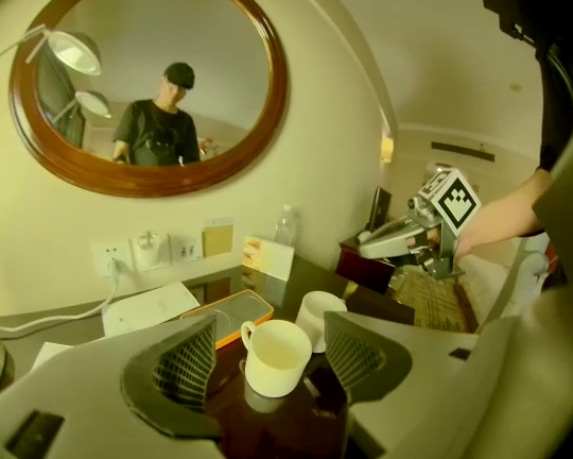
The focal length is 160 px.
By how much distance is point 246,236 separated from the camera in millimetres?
539

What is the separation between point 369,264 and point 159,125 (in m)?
1.340

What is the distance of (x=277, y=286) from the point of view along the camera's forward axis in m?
0.459

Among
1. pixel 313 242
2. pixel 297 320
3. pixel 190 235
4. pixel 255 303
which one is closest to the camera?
pixel 297 320

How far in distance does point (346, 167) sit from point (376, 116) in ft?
3.609

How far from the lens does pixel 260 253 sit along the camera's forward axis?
51.0cm

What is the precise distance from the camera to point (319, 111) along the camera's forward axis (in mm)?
703

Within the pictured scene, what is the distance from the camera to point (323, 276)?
554mm

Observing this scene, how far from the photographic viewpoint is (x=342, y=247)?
4.080ft

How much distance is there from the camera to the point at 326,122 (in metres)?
0.767

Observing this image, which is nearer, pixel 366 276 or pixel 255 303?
pixel 255 303

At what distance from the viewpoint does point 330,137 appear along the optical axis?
2.722 ft

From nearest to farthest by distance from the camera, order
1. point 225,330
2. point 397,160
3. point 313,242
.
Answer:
point 225,330 < point 313,242 < point 397,160

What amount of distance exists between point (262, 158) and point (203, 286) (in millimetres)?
447

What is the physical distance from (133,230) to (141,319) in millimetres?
202

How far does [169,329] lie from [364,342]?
0.102 meters

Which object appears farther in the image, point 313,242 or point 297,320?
point 313,242

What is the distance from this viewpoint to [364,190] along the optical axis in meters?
1.543

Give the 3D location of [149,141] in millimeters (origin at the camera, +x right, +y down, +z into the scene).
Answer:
(-292, -197, 252)

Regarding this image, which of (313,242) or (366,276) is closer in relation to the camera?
(313,242)

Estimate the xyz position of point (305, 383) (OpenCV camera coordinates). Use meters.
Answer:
(0.038, 0.247, 0.200)

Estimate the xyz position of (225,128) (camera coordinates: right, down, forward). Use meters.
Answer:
(-0.161, -0.282, 0.382)

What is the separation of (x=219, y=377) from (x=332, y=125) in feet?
3.620
